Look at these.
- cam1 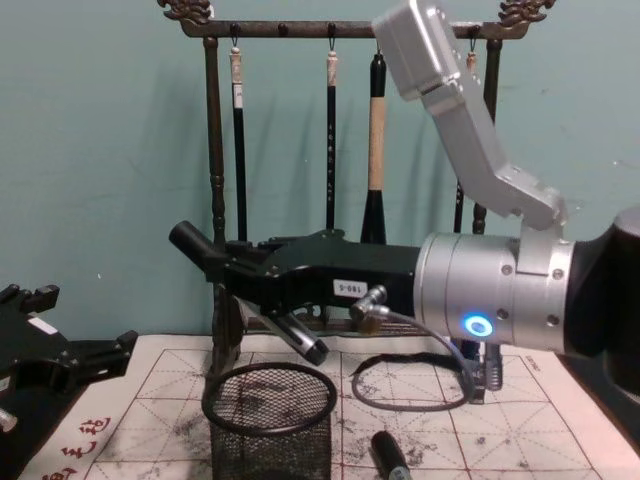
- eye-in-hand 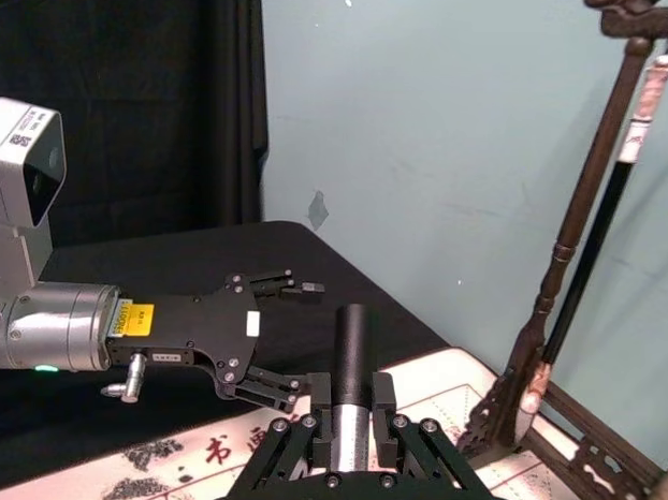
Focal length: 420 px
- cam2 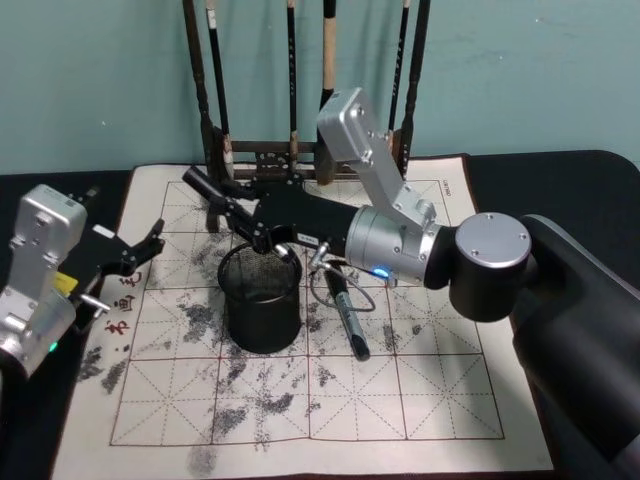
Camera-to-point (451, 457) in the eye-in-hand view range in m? 0.132 m
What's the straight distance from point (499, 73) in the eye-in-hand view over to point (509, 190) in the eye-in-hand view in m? 0.113 m
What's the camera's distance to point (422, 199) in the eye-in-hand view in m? 0.526 m
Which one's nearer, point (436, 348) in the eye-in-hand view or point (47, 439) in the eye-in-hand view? Point (47, 439) in the eye-in-hand view
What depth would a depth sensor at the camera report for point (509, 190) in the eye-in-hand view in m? 0.418 m
